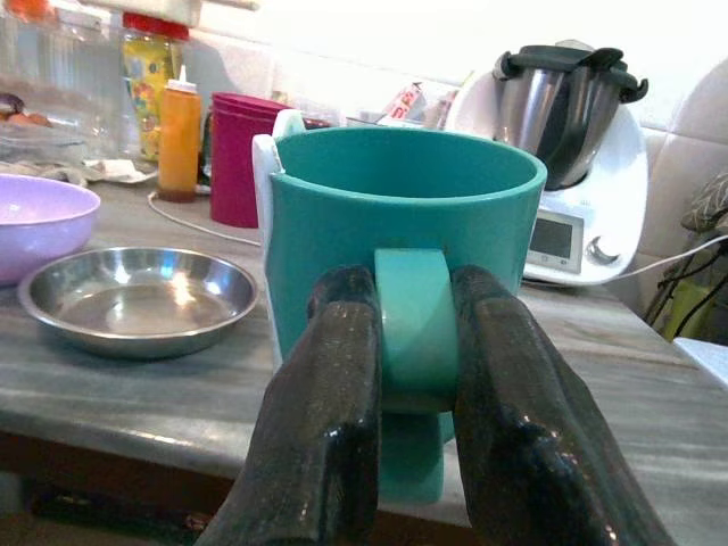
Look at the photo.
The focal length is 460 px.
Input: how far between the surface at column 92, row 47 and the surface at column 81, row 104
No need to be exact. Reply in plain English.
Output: About 104 millimetres apart.
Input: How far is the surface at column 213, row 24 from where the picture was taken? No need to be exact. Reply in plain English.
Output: It's about 848 millimetres away.
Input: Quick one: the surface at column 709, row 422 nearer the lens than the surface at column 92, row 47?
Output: Yes
